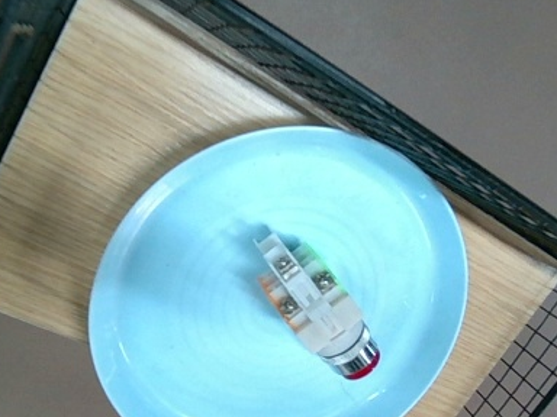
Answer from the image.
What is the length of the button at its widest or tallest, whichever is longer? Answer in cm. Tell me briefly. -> At its longest, the button measures roughly 8.2 cm.
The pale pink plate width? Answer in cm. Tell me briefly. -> No pale pink plate in view, so I can't say.
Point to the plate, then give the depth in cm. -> (173, 343), 27.7 cm
